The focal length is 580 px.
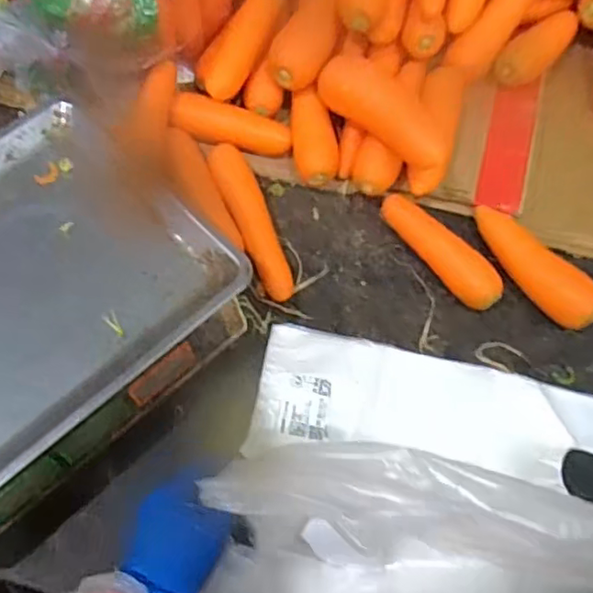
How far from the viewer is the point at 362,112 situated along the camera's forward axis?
563mm

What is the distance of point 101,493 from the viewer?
45.9 cm

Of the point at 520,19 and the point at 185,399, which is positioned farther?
the point at 520,19

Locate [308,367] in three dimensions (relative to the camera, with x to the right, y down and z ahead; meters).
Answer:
(0.009, 0.064, 0.507)

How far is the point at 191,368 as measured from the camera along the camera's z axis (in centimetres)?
48.2

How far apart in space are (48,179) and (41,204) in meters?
0.022

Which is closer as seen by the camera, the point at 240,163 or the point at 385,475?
the point at 385,475

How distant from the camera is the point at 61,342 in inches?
16.29

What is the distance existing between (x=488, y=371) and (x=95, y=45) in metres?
0.442

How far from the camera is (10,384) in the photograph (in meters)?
0.396

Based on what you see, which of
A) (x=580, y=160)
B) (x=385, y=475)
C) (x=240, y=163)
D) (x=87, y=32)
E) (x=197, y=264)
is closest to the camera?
(x=385, y=475)

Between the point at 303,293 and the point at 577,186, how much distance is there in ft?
0.959

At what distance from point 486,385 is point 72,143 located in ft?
1.339

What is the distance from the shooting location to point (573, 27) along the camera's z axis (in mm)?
629

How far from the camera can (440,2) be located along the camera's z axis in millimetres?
567

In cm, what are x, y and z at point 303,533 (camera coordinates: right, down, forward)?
(0.4, 18.4, 43.4)

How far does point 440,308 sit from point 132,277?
0.281 metres

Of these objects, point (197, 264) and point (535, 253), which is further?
point (535, 253)

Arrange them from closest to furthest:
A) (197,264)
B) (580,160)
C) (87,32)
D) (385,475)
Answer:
1. (385,475)
2. (197,264)
3. (87,32)
4. (580,160)

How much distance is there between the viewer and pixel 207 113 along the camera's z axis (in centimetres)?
56.3

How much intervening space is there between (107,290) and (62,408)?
0.324ft

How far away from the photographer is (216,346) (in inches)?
19.36

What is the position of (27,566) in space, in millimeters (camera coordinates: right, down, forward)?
(-218, 218, 429)
